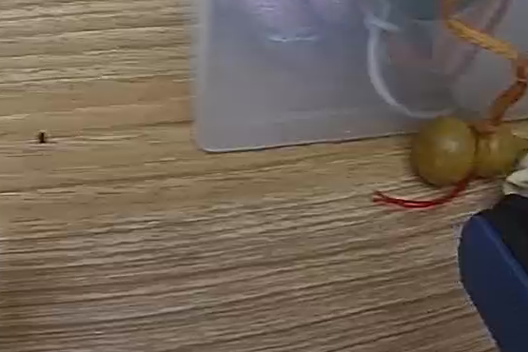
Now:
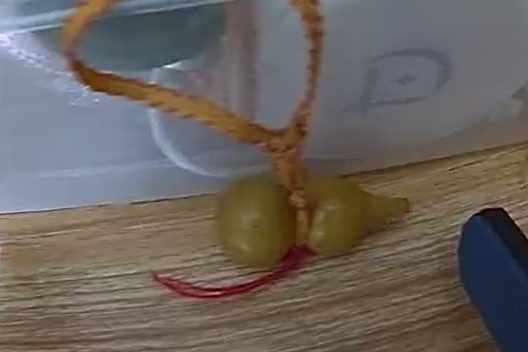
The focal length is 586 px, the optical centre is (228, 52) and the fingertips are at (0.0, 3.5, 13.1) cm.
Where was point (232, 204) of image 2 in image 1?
[433, 136]
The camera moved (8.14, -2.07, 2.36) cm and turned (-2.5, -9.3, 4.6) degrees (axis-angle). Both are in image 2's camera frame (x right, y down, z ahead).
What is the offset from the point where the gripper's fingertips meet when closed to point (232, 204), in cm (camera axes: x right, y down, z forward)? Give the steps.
Match in image 1: (433, 136)
Lens distortion: noticeable, but triangulation still works here
Corrected for the turn = (433, 136) rotated by (2.5, 9.3, -4.6) degrees = (552, 94)
Shift in x = 552 - 232 = 320 px
Pixels from centre = 552 - 228 = 324 px
Depth = (focal length * move right - pixels from centre * move ahead) / shift = (586 * 8.14 - 324 * 2.36) / 320 = (4770.04 - 764.64) / 320 = 4005.4 / 320 = 12.5 cm
Right of the camera = (x - centre x) * depth / focal length = (232 - 228) * 12.5 / 586 = 0.1 cm
Down from the camera = (y - centre y) * depth / focal length = (204 - 52) * 12.5 / 586 = 3.2 cm
From the fingertips = (right, down, depth) - fingertips = (0.1, 3.2, 12.5) - (0.0, 3.5, 13.1) = (0.1, -0.3, -0.6) cm
Between the fingers? yes
